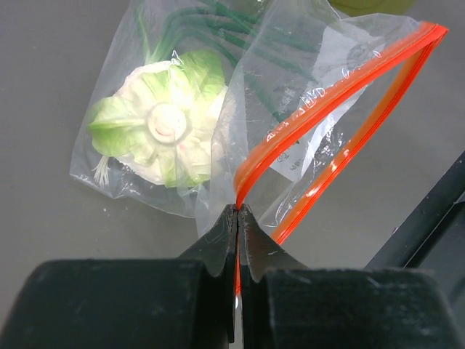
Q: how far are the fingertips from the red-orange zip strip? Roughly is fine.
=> ~12 centimeters.
